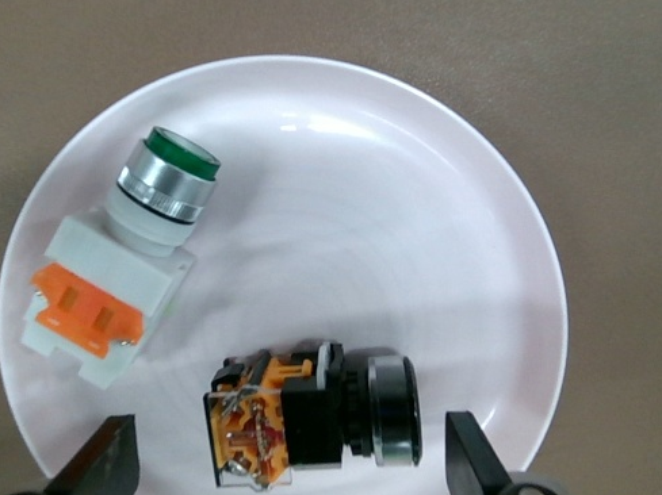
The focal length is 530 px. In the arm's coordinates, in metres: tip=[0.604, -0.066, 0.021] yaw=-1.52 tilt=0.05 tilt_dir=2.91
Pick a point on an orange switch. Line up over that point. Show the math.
Orange switch: at (310, 414)
Where the gripper would land: (290, 422)
Error right in the image ≈ 0.006 m
Error up in the image ≈ 0.003 m
Image right, in the arm's axes = (cos(yaw), sin(yaw)) = (cos(-1.52), sin(-1.52)) = (0.051, -0.999)
Image up, in the arm's axes = (-sin(yaw), cos(yaw)) = (0.999, 0.051)
Move = error right × image right + error up × image up = 0.006 × (0.051, -0.999) + 0.003 × (0.999, 0.051) = (0.003, -0.006) m
New position = tip + move = (0.604, -0.066) + (0.003, -0.006) = (0.607, -0.072) m
Length of the move = √(0.003² + (-0.006)²) = 0.007 m
Lined up before the move (within 0.02 m)? 0.007 < 0.02, so yes
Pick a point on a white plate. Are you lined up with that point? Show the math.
White plate: at (458, 218)
Where the gripper would land: (290, 422)
Error right in the image ≈ 0.055 m
Error up in the image ≈ 0.060 m
Image right, in the arm's axes = (cos(yaw), sin(yaw)) = (cos(-1.52), sin(-1.52)) = (0.051, -0.999)
Image up, in the arm's axes = (-sin(yaw), cos(yaw)) = (0.999, 0.051)
Move = error right × image right + error up × image up = 0.055 × (0.051, -0.999) + 0.060 × (0.999, 0.051) = (0.063, -0.052) m
New position = tip + move = (0.604, -0.066) + (0.063, -0.052) = (0.667, -0.118) m
Length of the move = √(0.063² + (-0.052)²) = 0.082 m
Lined up (within 0.02 m)? 0.082 ≥ 0.02, so no
